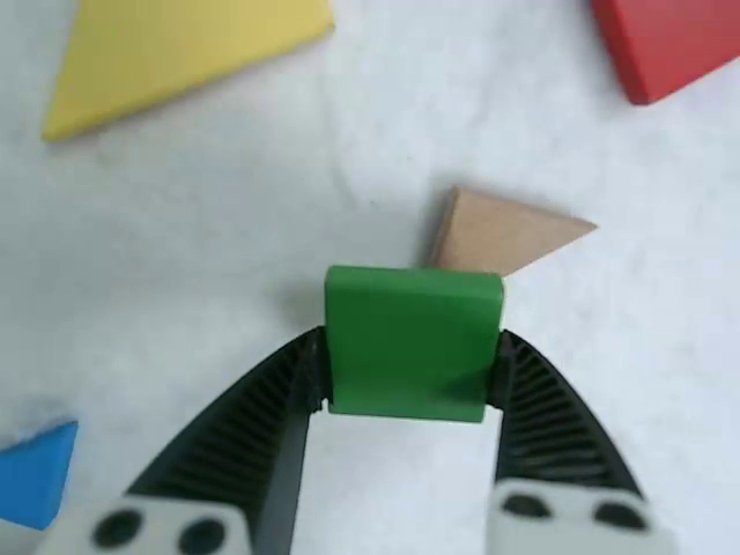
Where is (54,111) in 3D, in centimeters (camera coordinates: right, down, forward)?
(-7.2, -3.6, 11.4)

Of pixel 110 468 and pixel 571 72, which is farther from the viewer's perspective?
pixel 110 468

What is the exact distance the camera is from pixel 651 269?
0.439 ft

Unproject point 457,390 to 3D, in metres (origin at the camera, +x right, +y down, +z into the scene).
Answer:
(0.017, 0.026, 0.119)

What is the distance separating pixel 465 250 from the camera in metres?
0.12

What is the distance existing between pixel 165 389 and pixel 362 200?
76 millimetres

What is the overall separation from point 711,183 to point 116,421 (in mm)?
169

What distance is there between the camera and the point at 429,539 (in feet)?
0.52

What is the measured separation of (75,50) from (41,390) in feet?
0.30

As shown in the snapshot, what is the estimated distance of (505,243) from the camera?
0.409 ft

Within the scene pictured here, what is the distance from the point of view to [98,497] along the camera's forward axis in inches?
6.13

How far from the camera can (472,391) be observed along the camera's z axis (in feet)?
0.39

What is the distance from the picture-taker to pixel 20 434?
14.9cm

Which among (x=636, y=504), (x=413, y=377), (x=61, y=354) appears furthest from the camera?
(x=61, y=354)

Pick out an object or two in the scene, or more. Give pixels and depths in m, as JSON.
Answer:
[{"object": "tan triangle", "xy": [509, 229], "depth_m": 0.124}, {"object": "green square", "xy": [413, 330], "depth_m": 0.113}]

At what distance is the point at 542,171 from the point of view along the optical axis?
0.416ft

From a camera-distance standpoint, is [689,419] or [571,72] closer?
[571,72]
